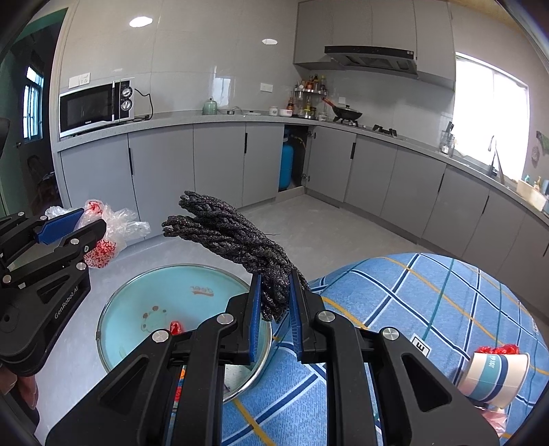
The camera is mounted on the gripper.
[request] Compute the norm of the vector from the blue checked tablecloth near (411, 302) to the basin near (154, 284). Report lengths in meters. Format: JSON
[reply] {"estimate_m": 0.39}
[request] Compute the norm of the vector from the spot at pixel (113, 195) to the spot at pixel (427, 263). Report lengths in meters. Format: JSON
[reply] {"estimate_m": 1.30}
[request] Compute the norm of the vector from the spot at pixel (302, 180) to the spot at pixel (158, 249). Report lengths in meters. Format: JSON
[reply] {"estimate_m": 1.56}
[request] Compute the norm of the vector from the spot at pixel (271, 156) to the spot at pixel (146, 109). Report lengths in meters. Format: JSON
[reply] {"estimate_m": 1.08}
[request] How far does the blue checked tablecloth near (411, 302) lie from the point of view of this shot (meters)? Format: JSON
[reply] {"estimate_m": 0.24}
